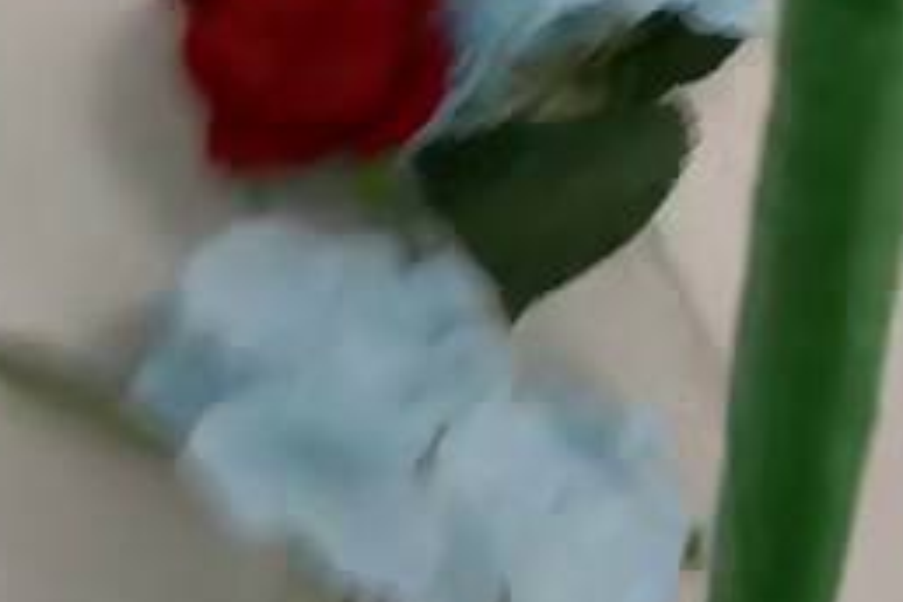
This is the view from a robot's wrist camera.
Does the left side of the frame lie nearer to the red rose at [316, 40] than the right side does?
yes
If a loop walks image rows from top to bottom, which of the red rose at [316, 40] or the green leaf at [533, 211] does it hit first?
the red rose
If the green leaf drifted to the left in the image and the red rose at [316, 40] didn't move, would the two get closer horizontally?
yes
